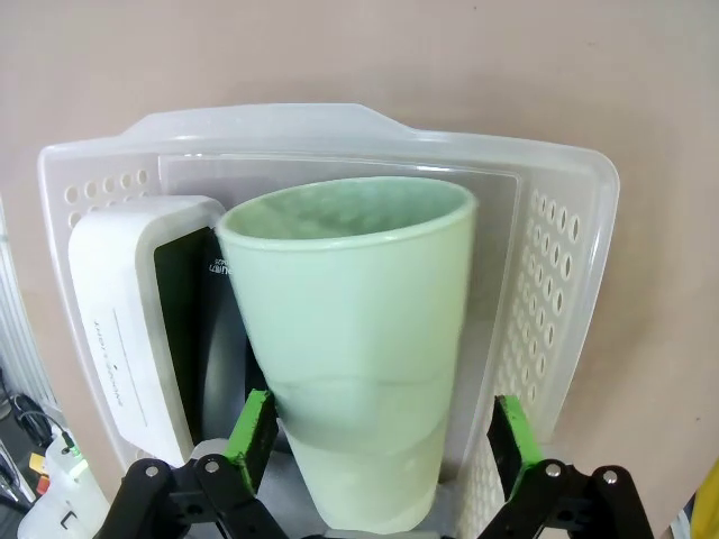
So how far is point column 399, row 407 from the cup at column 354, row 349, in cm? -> 2.9 cm.
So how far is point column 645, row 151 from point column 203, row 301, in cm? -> 20.2 cm.
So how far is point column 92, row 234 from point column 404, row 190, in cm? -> 12.7 cm.
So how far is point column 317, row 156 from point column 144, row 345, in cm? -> 11.3 cm.
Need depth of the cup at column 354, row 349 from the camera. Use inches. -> 4.4 in.
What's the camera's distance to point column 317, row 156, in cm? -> 18.1 cm.
